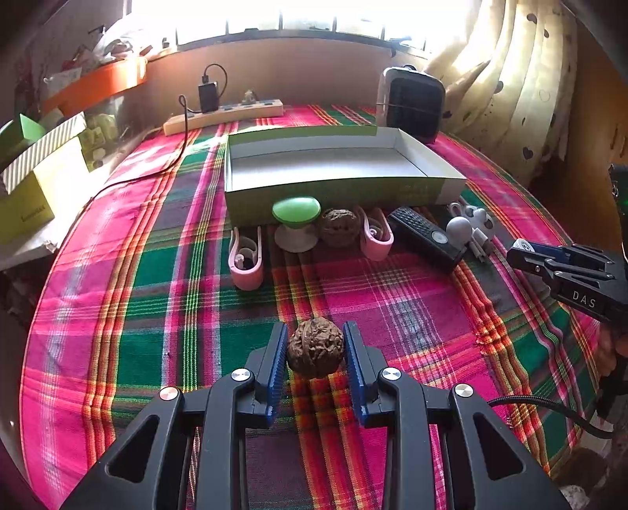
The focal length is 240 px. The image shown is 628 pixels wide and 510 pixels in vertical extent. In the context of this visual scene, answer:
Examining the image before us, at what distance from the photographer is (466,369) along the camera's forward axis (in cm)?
12.0

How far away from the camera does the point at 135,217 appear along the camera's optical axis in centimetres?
20.0

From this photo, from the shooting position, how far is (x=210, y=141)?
0.33 meters

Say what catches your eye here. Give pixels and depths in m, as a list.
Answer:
- plaid cloth (157, 298): 0.143 m
- brown walnut (315, 348): 0.100 m

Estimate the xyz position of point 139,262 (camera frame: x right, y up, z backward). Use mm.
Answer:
(-144, 4, -163)

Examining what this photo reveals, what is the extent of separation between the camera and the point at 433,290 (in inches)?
6.30

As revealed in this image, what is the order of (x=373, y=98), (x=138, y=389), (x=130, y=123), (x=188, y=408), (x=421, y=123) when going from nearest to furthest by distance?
(x=188, y=408), (x=138, y=389), (x=421, y=123), (x=130, y=123), (x=373, y=98)

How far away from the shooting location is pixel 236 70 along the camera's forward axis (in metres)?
0.45

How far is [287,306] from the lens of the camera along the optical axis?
147mm

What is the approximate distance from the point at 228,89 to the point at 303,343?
2.156ft

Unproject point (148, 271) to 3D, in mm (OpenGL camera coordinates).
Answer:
(-130, -4, -157)

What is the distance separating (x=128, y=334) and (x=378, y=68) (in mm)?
755

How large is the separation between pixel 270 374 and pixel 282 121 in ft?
1.46

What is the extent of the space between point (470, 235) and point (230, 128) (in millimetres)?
419

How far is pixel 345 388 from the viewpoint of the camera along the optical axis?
116 millimetres

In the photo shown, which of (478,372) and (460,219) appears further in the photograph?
(460,219)

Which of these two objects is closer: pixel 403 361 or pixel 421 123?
pixel 403 361

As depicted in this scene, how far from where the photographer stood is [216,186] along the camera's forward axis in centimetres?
23.1
